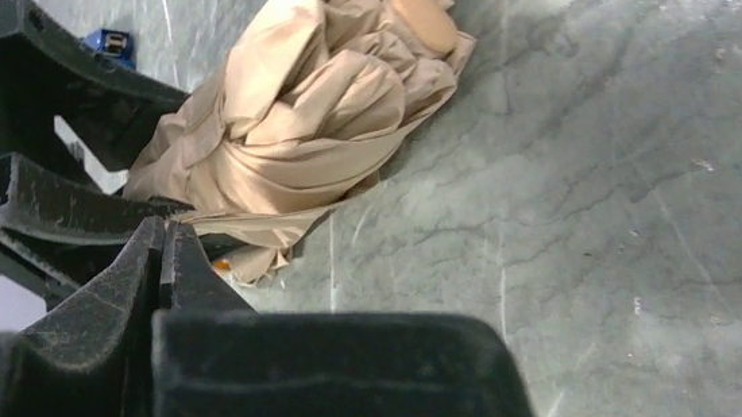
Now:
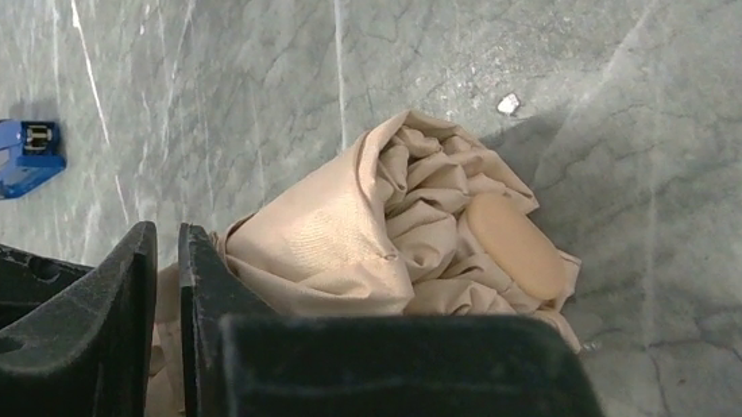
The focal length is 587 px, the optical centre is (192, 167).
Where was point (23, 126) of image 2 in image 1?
[103, 33]
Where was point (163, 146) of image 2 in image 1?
[212, 27]
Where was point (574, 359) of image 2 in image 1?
on the gripper
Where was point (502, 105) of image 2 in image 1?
out of view
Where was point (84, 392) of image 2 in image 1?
on the gripper
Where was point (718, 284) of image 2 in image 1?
[540, 6]
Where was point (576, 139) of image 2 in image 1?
out of view
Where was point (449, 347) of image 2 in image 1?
on the gripper
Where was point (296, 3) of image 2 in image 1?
out of view
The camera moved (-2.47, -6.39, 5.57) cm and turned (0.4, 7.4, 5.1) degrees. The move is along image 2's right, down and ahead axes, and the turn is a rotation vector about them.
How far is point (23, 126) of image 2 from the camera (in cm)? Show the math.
Match in image 1: (103, 33)
Lens distortion: small
Corrected for the turn = (103, 33) rotated by (-0.4, -7.4, -5.1) degrees = (12, 45)
Disparity in y = 45 - 126 = -81 px
Pixels from centre = 45 - 167 = -122 px
Depth = (focal length * move down - pixels from centre * move ahead) / disparity = (587 * (-6.39) - (-122) * 5.57) / (-81) = (-3750.93 - (-679.54)) / (-81) = -3071.39 / (-81) = 37.9 cm
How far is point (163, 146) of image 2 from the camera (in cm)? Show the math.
Match in image 1: (212, 27)
Lens distortion: small
Corrected for the turn = (212, 27) rotated by (-0.4, -7.4, -5.1) degrees = (124, 33)
Disparity in y = 33 - 146 = -113 px
Pixels from centre = 33 - 167 = -134 px
Depth = (focal length * move down - pixels from centre * move ahead) / disparity = (587 * (-6.39) - (-134) * 5.57) / (-113) = (-3750.93 - (-746.38)) / (-113) = -3004.55 / (-113) = 26.6 cm
